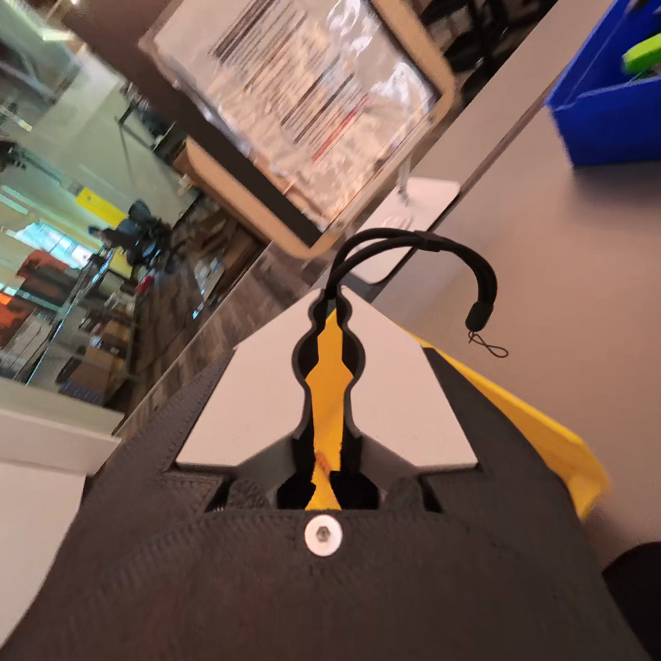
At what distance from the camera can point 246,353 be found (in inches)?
3.74

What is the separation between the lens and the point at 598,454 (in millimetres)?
262

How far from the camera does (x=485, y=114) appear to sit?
0.572m

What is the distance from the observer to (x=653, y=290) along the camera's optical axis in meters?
0.288

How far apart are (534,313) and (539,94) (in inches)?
17.00

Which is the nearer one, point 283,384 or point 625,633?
point 625,633

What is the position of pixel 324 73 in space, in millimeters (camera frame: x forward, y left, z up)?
(393, 7, 335)

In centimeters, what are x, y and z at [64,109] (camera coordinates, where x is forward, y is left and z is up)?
(478.2, 414.0, 346.2)

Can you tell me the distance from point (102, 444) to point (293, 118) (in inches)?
131.59

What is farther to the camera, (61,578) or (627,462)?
(627,462)

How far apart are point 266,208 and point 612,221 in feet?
1.358

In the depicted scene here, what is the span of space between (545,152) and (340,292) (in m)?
0.507

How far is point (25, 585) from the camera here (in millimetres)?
2045

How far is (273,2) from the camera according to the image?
36.3 cm

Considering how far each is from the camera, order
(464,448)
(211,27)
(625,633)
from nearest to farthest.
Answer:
(625,633), (464,448), (211,27)

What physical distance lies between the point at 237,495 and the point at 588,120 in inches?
19.28

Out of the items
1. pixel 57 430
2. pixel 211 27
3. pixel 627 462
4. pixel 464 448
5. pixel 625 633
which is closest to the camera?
pixel 625 633

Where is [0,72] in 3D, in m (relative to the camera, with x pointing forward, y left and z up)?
(4.060, 4.386, 3.437)

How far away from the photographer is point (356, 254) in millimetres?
133

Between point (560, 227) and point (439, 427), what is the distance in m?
0.425

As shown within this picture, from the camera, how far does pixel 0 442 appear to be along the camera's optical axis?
7.979 feet

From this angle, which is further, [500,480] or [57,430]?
[57,430]

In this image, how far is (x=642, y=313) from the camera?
0.286 meters
